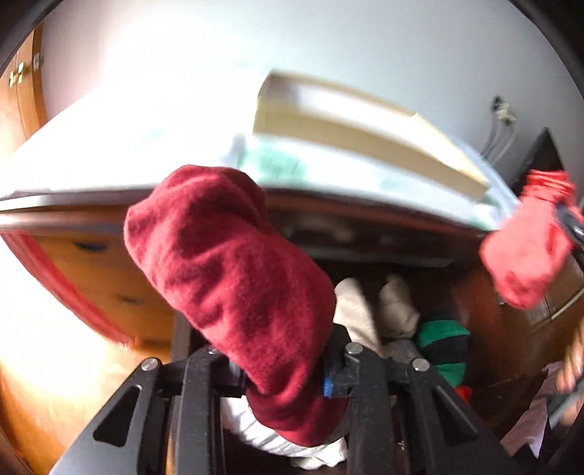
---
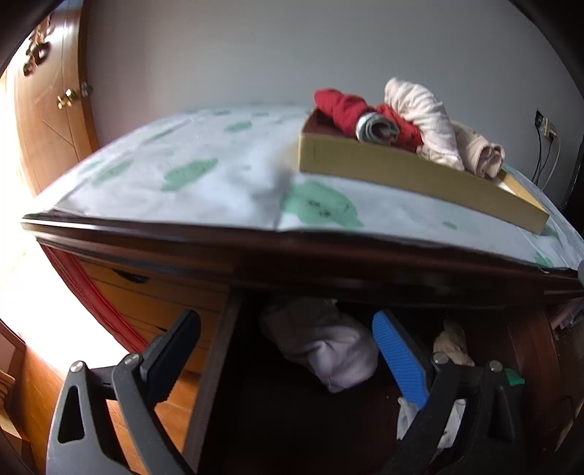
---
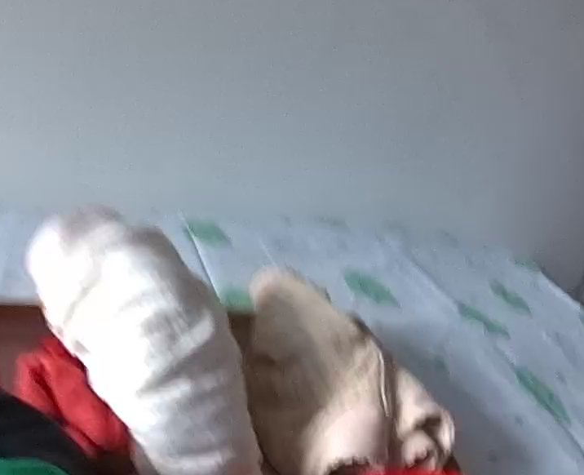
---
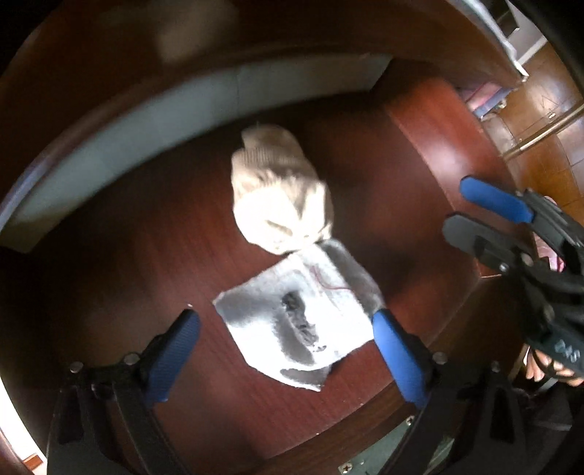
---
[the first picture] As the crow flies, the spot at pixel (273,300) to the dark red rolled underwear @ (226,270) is 1.8 centimeters.
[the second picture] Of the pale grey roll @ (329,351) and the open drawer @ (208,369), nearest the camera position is the open drawer.
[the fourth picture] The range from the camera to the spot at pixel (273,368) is 10.4 centimeters.
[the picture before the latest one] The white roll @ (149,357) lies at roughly 16.9 centimeters from the camera.
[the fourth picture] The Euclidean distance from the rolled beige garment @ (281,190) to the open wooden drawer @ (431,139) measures 16.7 centimeters.
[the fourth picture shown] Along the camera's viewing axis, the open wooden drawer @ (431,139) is 16.0 centimeters out.
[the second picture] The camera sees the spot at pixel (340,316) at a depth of 21.5 centimeters.
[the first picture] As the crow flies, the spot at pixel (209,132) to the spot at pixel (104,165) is 10.6 centimeters.
